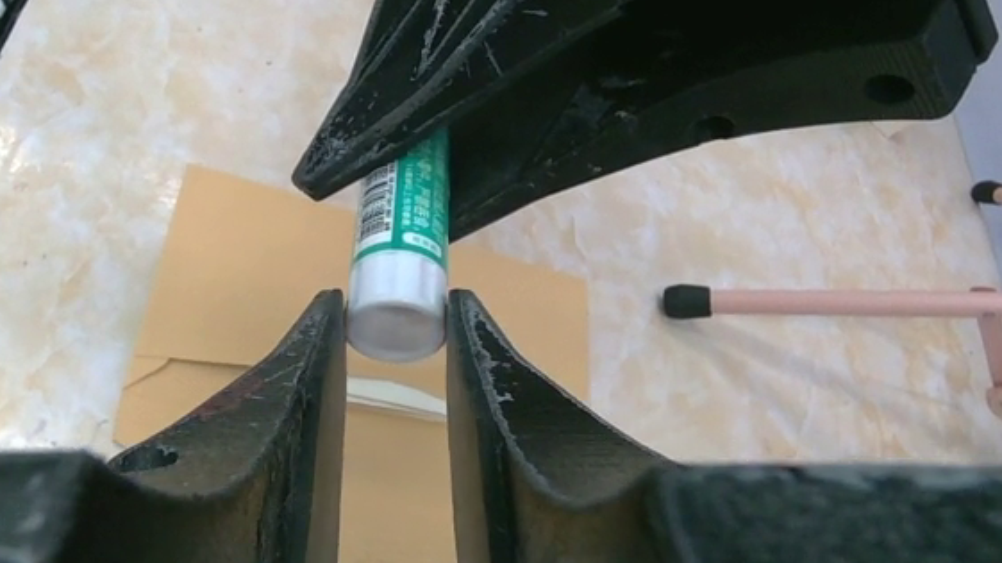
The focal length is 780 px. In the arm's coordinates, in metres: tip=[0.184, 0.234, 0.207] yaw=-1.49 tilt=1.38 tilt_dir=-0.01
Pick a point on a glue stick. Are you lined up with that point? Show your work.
Glue stick: pixel (395, 311)
Spot straight below the gripper: (399, 312)
Gap right in the picture ≈ -0.004 m
Gap up in the picture ≈ -0.003 m
Picture right, in the arm's axes = (cos(yaw), sin(yaw)) = (cos(-1.49), sin(-1.49)) = (0.081, -0.997)
Picture up, in the arm's axes = (-sin(yaw), cos(yaw)) = (0.997, 0.081)
Move = gap right * picture right + gap up * picture up = -0.004 * (0.081, -0.997) + (-0.003) * (0.997, 0.081) = (-0.003, 0.004) m
New position = tip + move = (0.184, 0.234) + (-0.003, 0.004) = (0.181, 0.238) m
Distance to move = sqrt((-0.003)^2 + 0.004^2) = 0.005 m
Lined up (within 0.02 m)? 0.005 < 0.02, so yes
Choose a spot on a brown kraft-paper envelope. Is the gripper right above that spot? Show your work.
Brown kraft-paper envelope: pixel (259, 243)
Spot straight below the gripper: (399, 312)
Gap right in the picture ≈ 0.017 m, after correcting for the viewing angle (in raw pixels, the point is left of the landing spot)
Gap up in the picture ≈ 0.102 m
Picture right, in the arm's axes = (cos(yaw), sin(yaw)) = (cos(-1.49), sin(-1.49)) = (0.081, -0.997)
Picture up, in the arm's axes = (-sin(yaw), cos(yaw)) = (0.997, 0.081)
Move = gap right * picture right + gap up * picture up = 0.017 * (0.081, -0.997) + 0.102 * (0.997, 0.081) = (0.103, -0.009) m
New position = tip + move = (0.184, 0.234) + (0.103, -0.009) = (0.287, 0.225) m
Distance to move = sqrt(0.103^2 + (-0.009)^2) = 0.103 m
Lined up (within 0.02 m)? 0.103 >= 0.02, so no
